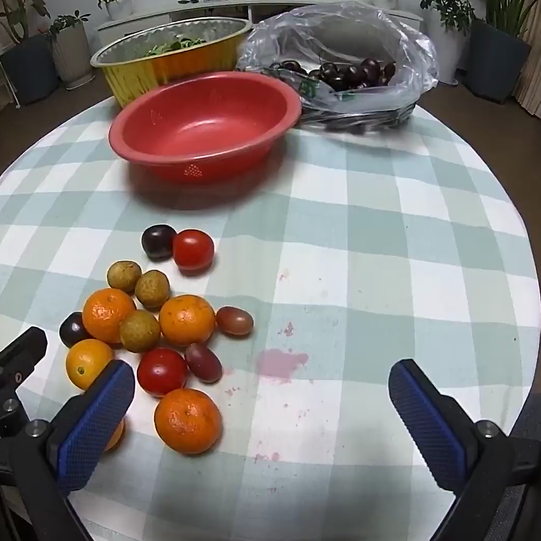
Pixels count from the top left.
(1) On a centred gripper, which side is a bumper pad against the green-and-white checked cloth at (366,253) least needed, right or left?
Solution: left
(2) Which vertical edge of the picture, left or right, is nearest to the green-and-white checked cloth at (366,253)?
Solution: right
